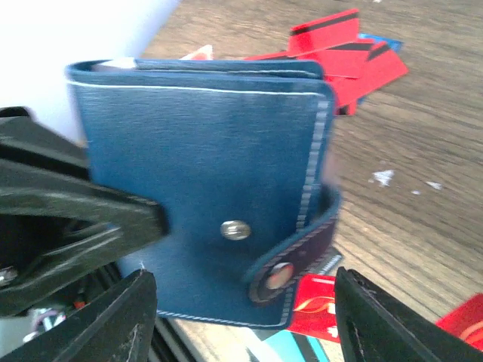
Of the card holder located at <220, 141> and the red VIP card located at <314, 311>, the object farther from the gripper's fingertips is the red VIP card.
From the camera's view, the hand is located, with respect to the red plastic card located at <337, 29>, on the left.
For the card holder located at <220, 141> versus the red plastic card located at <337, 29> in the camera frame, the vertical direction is down.
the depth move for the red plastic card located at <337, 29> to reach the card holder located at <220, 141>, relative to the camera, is closer
